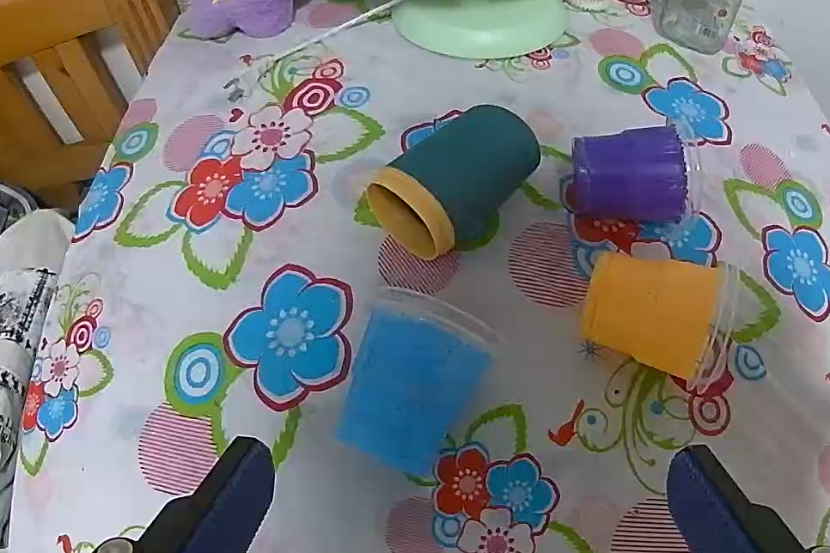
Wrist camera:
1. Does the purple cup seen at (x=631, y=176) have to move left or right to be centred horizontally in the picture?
Left.
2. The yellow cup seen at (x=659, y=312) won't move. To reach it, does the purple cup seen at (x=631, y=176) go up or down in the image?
Down.
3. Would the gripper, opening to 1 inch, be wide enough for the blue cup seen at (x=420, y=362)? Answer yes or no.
No.
